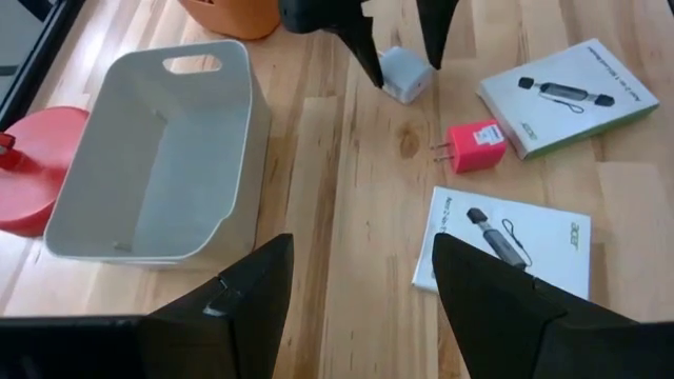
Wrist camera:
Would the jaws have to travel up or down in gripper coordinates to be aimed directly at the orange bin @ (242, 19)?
Up.
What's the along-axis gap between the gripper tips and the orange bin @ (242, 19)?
32.7 cm forward.
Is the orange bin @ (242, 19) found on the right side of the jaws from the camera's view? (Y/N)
N.
